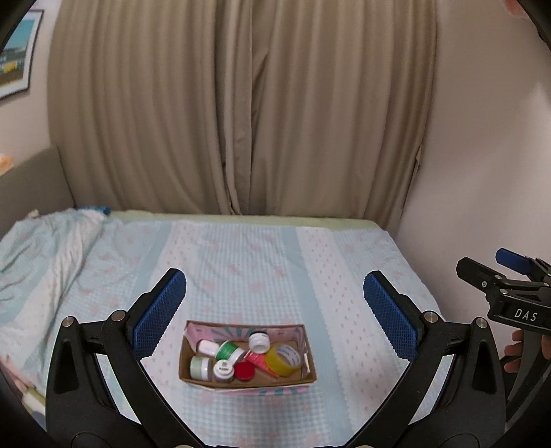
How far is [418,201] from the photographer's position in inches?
39.89

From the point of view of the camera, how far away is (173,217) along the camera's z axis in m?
1.029

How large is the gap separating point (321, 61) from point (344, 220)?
0.841 m

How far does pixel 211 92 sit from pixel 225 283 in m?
0.716

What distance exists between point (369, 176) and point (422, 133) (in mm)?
419

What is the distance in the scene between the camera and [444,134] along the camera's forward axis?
0.776 metres

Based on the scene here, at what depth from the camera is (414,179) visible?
1.049 meters

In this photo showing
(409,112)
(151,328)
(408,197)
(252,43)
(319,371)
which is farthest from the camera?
(408,197)

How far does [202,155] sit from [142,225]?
49.0cm

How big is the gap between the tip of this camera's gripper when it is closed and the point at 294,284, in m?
0.657

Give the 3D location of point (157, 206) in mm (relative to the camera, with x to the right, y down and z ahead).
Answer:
(-579, -38, 927)

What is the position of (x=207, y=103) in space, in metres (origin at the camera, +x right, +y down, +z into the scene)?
(-0.260, -0.420, 0.702)

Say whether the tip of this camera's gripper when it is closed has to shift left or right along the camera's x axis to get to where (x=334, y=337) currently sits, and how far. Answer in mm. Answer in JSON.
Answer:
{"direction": "right", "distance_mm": 171}

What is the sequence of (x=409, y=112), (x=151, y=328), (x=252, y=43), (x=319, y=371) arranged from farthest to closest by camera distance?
(x=409, y=112)
(x=252, y=43)
(x=319, y=371)
(x=151, y=328)

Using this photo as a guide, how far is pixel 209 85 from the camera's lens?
0.667 m

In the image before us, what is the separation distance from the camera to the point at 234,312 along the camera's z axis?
637 mm

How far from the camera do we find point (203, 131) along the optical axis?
30.86 inches

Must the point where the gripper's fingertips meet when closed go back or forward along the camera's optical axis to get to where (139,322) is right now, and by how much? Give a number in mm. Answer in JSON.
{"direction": "back", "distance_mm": 70}

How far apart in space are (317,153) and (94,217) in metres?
1.234

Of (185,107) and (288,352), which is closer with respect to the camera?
(288,352)

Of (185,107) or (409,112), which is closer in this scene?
(185,107)

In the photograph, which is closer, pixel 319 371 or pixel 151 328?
pixel 151 328

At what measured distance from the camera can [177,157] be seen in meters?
0.817

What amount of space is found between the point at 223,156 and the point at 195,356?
0.751 meters

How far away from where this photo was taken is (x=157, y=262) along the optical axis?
2.514 feet

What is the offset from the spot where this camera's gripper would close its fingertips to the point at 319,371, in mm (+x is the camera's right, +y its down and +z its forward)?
(113, 375, 303)

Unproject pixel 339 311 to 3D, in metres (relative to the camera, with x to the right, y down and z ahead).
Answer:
(0.206, 0.314, 0.611)
